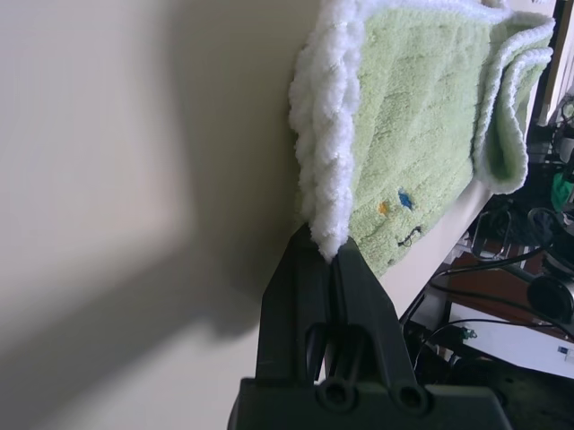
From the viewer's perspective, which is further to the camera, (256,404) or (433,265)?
(433,265)

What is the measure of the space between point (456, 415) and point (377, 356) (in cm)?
1.9

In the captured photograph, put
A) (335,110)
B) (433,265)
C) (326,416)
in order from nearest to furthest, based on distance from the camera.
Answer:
(326,416)
(335,110)
(433,265)

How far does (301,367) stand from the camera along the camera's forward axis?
7.3cm

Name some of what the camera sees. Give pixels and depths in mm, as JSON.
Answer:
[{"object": "white edging", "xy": [326, 170], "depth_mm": 99}]

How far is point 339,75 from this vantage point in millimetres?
94

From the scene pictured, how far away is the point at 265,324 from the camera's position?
82 millimetres

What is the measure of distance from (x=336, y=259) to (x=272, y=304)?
2.6 cm

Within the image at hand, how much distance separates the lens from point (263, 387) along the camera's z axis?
0.06 meters

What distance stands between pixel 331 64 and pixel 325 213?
40mm

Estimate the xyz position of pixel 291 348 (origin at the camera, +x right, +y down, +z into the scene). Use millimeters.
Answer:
(1, 29, 77)

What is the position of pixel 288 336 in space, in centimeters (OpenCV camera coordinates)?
(0.0, 2.7, 8.0)

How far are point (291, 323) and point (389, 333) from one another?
2.3 cm

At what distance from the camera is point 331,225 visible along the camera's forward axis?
0.338 feet

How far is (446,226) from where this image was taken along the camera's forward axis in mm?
297

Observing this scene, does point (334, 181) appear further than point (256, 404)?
Yes

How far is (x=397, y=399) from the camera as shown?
6.1 cm

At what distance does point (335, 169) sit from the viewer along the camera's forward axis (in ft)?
0.33
